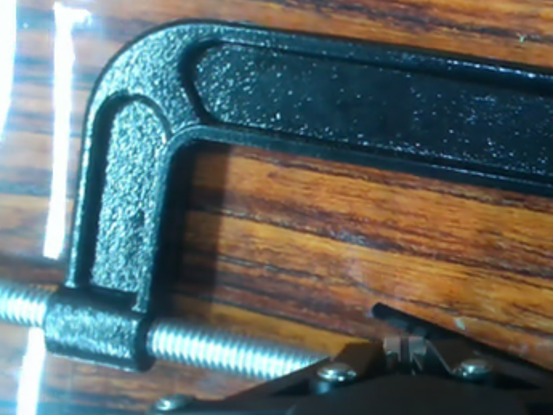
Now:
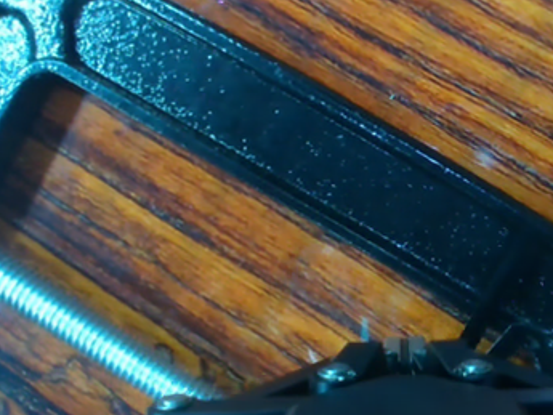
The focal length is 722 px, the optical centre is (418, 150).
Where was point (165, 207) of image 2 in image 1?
[343, 228]
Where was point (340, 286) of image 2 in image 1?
[539, 243]
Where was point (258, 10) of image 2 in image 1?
[359, 5]
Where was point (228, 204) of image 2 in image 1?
[400, 204]
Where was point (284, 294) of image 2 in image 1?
[487, 270]
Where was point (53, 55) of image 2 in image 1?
[188, 122]
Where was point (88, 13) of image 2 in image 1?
[205, 70]
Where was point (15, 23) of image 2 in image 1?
[139, 107]
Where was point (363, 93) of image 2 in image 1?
[491, 46]
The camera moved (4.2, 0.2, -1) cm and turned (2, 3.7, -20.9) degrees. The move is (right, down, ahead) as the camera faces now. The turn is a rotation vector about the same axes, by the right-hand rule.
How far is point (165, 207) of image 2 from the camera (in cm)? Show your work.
In image 1: (343, 228)
Lens distortion: small
Corrected for the turn = (343, 228) rotated by (-2, -3.7, 20.9) degrees = (268, 213)
Disparity in x = 268 - 165 = 103 px
Pixels from centre = 268 - 418 = -150 px
Depth = (focal length * move right - pixels from centre * move ahead) / disparity = (722 * 4.2 - (-150) * (-1)) / 103 = (3032.4 - 150) / 103 = 2882.4 / 103 = 28.0 cm
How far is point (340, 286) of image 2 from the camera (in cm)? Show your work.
In image 1: (539, 243)
Lens distortion: small
Corrected for the turn = (539, 243) rotated by (-2, -3.7, 20.9) degrees = (448, 296)
Disparity in x = 448 - 340 = 108 px
Pixels from centre = 448 - 418 = 30 px
Depth = (focal length * move right - pixels from centre * move ahead) / disparity = (722 * 4.2 - 30 * (-1)) / 108 = (3032.4 - (-30)) / 108 = 3062.4 / 108 = 28.4 cm
